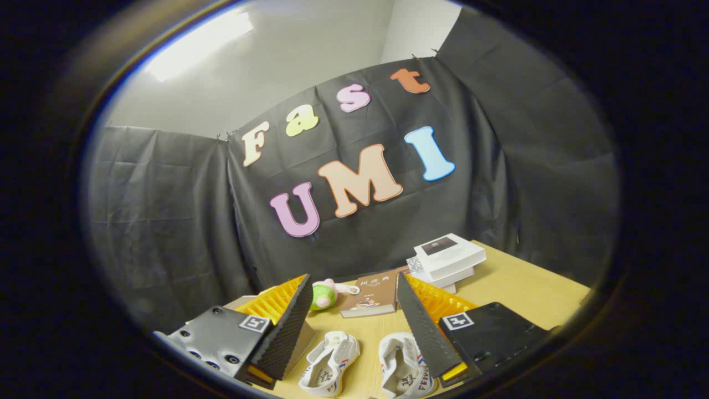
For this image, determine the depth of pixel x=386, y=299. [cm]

45.4

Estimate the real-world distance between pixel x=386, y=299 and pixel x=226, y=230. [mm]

1157

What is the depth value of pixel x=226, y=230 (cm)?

101.2

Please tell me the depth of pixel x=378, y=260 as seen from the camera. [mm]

958

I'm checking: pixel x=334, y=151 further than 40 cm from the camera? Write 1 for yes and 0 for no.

1

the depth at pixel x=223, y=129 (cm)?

113.3

